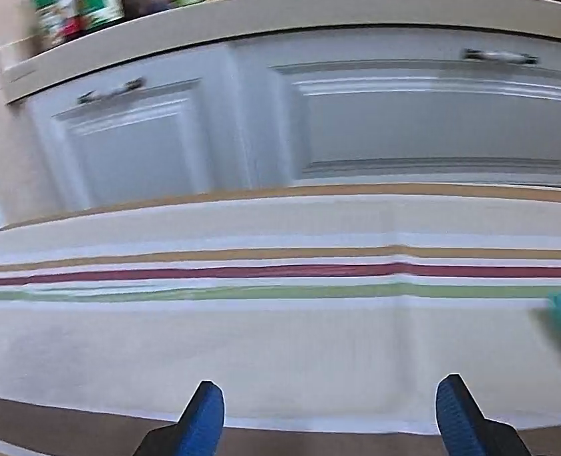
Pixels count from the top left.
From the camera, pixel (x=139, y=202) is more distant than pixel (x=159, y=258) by 0.092 metres.
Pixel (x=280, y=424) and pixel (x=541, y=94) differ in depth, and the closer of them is pixel (x=280, y=424).
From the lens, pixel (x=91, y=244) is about 0.344 metres away.
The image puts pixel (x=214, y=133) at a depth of 0.635 metres.
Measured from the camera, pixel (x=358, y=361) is 0.197 metres away.
